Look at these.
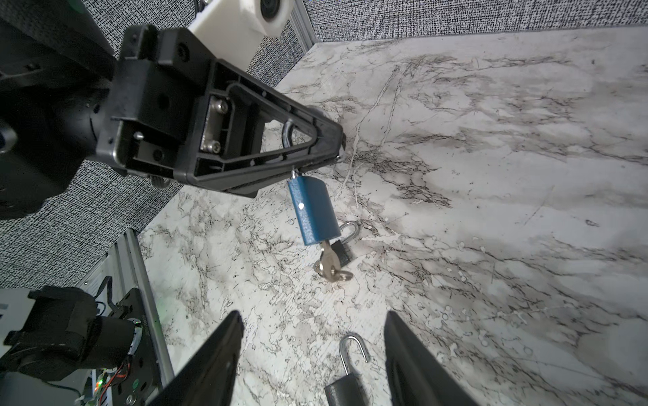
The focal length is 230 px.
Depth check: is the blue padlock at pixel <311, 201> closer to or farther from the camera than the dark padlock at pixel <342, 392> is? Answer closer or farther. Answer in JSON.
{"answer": "closer"}

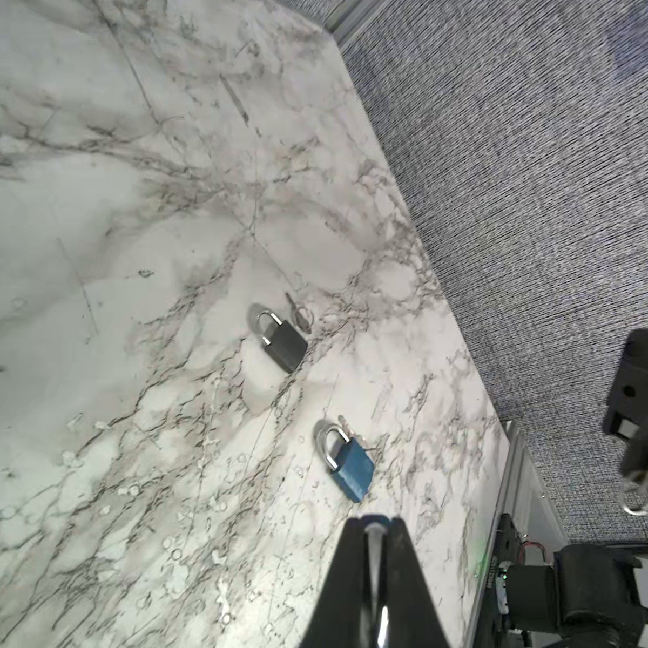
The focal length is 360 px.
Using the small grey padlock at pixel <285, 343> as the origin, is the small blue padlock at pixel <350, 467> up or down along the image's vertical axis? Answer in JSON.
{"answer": "down"}

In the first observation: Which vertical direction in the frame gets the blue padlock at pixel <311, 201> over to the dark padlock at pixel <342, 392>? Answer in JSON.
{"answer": "down"}

